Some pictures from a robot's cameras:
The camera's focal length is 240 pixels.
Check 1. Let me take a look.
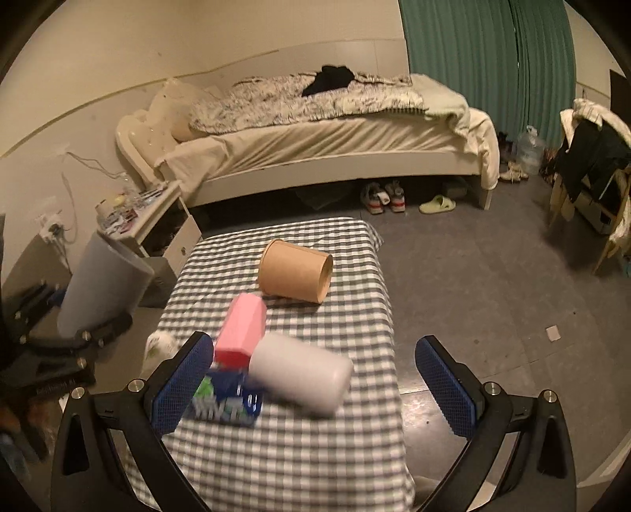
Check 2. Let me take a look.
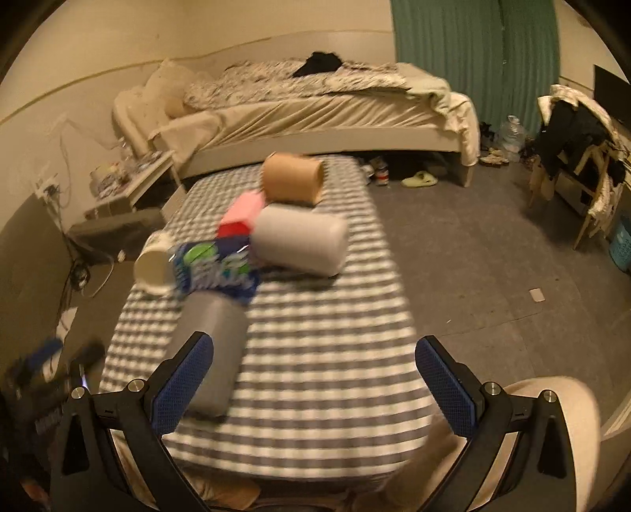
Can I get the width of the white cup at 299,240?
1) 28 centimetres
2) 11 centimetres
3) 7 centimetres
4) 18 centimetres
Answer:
3
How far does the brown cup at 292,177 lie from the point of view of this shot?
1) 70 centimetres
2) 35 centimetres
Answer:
2
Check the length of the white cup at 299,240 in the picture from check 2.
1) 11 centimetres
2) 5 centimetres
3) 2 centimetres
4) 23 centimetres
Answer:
1
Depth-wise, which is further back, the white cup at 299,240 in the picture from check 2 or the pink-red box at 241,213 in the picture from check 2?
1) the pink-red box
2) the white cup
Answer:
1
